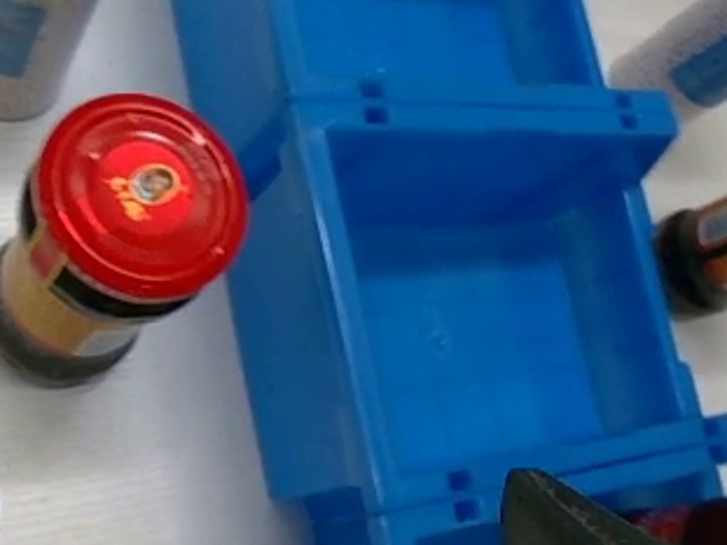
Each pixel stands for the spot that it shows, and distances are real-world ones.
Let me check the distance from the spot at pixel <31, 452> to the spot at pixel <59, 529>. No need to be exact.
I get 0.03m.
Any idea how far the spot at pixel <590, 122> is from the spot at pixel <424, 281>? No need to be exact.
About 0.12m, straight-line.
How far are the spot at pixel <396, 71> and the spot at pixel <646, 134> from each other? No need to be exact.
Best guess: 0.15m.
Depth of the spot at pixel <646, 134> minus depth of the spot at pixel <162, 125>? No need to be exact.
It's 0.16m deeper.
